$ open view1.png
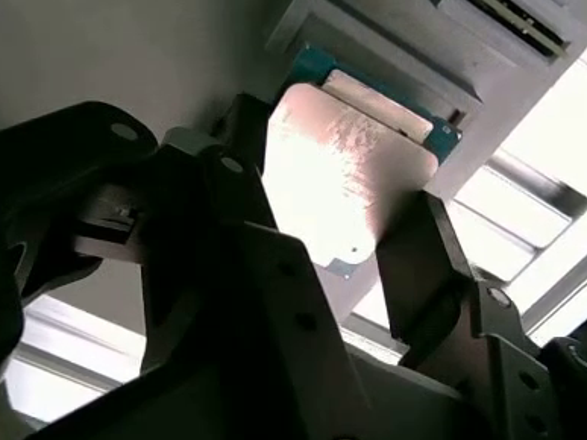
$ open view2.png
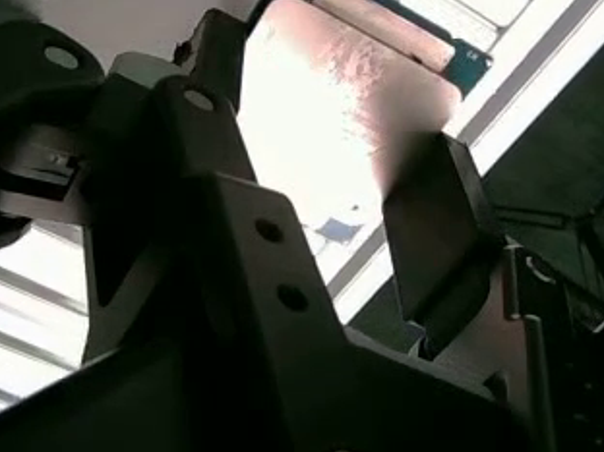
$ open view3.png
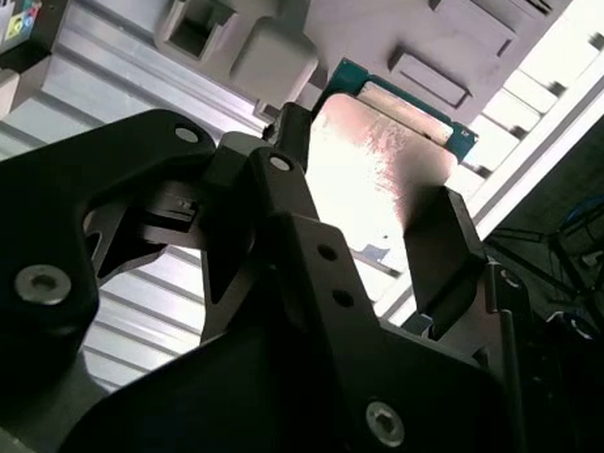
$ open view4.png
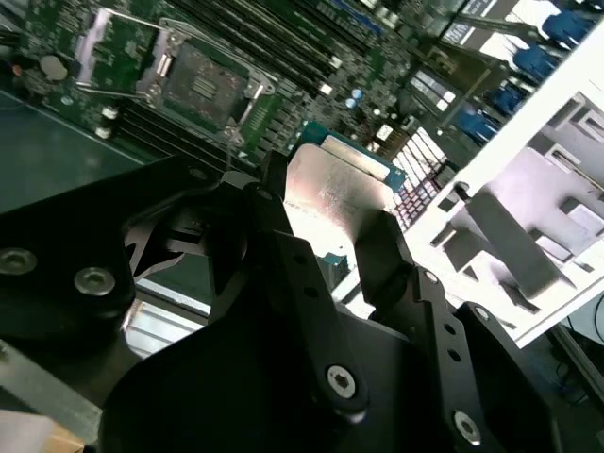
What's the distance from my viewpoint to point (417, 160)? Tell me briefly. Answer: Its depth is about 36.8 centimetres.
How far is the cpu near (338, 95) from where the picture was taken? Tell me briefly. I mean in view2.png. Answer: Roughly 14.5 centimetres from the viewpoint.
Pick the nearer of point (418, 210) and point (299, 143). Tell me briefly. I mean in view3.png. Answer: That would be point (299, 143).
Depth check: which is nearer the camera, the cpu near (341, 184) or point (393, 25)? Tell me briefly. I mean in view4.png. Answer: The cpu near (341, 184) is closest.
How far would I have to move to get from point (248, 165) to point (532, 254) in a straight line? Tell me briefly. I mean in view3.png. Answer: 139.4 centimetres
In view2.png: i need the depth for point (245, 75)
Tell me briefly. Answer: Around 14.1 centimetres.
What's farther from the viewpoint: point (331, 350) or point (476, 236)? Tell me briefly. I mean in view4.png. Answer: I think point (476, 236).
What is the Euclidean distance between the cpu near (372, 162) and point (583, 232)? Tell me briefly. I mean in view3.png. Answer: It comes to 138.3 centimetres.
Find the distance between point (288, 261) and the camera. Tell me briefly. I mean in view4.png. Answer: The depth is 8.5 centimetres.
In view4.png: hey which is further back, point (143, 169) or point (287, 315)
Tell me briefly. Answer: I'd go with point (143, 169).
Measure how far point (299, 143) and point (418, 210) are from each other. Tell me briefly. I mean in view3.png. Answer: I get 4.6 centimetres.
